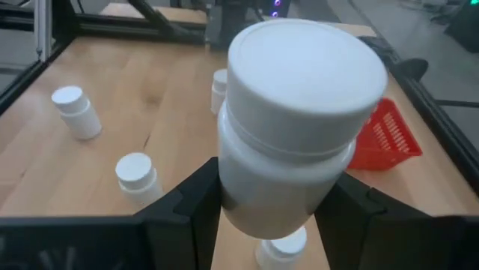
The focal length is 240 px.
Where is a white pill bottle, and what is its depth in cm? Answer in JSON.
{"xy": [307, 85], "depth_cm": 5.4}
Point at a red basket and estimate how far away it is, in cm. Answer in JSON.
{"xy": [379, 157], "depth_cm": 33.7}
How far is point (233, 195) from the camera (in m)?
0.082
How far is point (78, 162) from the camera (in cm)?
33.3
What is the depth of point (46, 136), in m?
0.358
